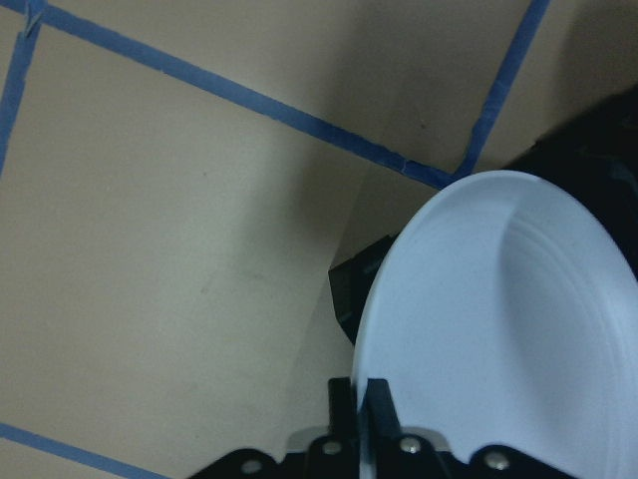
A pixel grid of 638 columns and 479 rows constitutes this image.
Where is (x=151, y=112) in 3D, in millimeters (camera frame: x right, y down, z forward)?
(-91, -67, 244)

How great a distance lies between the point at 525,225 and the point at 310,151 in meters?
0.116

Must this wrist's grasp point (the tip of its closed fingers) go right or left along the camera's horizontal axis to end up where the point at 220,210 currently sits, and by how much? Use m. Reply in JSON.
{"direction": "left", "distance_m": 0.069}

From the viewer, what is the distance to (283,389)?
0.914ft

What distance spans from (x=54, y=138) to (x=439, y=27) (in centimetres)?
21.3

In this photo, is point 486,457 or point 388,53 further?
point 388,53

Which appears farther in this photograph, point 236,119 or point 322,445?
point 236,119

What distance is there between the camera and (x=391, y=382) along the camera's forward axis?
0.179 m

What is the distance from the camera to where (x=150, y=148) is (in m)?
0.247

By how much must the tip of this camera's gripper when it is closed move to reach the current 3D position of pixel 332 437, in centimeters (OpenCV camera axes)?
(-1.0, -0.8, -4.3)

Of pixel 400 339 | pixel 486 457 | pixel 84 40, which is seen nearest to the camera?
pixel 486 457

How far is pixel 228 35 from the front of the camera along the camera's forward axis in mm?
238

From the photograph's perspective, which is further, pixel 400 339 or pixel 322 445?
pixel 400 339

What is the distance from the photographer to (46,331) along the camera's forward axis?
0.867 feet

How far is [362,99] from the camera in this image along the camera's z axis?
0.818 feet

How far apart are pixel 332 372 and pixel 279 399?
3.6 centimetres

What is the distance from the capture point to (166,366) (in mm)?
272

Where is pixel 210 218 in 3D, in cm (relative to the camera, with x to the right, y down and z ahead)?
(-6.3, -1.1, 25.6)

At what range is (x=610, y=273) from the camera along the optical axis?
8.66 inches

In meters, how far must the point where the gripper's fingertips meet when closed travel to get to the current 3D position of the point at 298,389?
0.126

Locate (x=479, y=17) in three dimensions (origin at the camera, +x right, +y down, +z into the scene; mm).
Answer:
(83, -118, 245)

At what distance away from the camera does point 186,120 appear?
0.806 feet

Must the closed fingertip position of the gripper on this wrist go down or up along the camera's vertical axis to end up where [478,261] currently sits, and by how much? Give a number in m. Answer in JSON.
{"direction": "up", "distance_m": 0.049}

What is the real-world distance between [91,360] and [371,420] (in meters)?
0.204

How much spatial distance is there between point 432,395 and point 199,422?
158 millimetres

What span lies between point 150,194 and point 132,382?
113 mm

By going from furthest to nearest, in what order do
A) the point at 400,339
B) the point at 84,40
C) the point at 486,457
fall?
the point at 84,40
the point at 400,339
the point at 486,457
